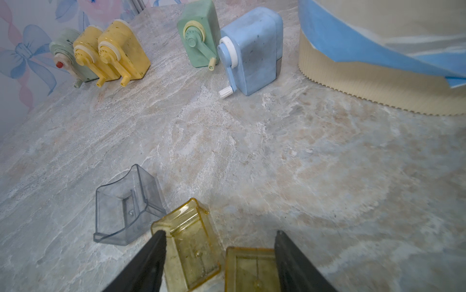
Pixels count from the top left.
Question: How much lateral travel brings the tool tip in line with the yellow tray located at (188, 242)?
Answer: 35 mm left

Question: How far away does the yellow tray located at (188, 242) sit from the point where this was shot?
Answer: 165 mm

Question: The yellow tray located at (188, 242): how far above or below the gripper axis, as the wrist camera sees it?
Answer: 67 mm down

